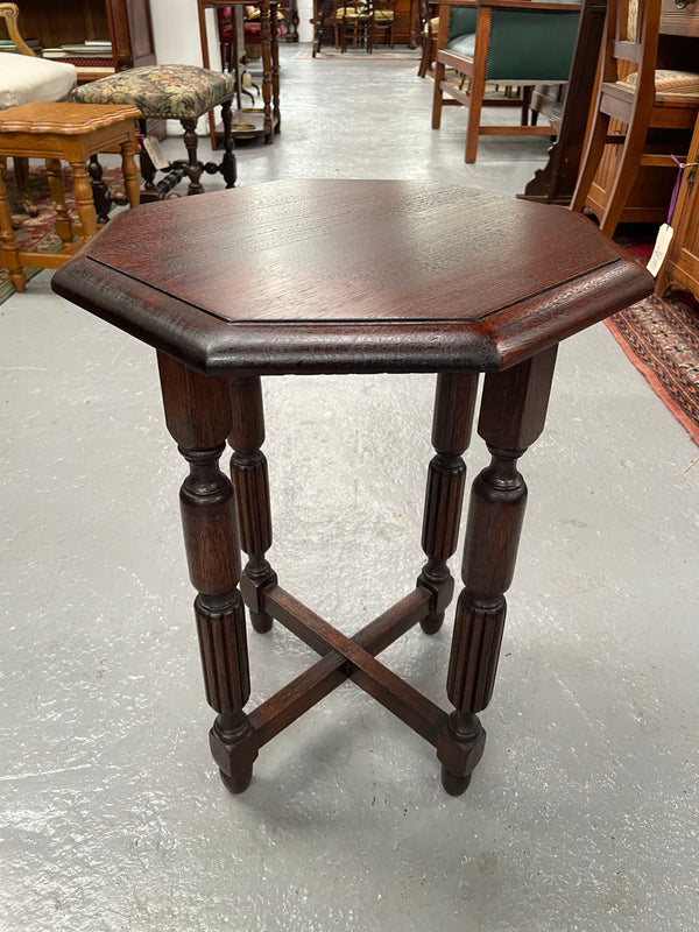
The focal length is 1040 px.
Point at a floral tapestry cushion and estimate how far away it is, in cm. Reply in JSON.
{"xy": [161, 90], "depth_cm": 304.1}
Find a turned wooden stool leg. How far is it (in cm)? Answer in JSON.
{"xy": [489, 557], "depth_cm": 101.1}
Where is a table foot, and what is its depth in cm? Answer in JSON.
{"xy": [233, 750], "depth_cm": 112.7}
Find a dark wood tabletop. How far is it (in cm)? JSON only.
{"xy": [352, 277], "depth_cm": 90.4}
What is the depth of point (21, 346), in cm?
228.5
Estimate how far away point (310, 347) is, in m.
0.804
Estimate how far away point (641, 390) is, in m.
2.112
